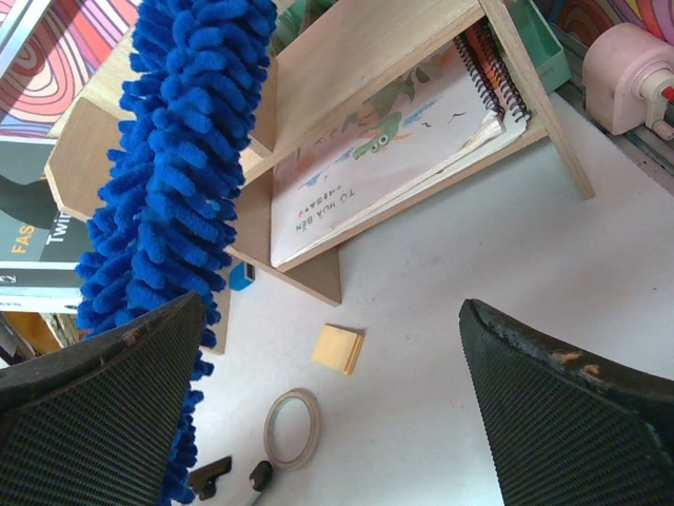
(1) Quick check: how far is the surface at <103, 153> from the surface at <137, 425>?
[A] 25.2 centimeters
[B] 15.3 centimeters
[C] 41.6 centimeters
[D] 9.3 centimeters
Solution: C
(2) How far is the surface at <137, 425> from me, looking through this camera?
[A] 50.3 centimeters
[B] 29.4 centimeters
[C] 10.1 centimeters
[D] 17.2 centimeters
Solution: C
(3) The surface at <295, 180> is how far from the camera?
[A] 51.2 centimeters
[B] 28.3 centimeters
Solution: A
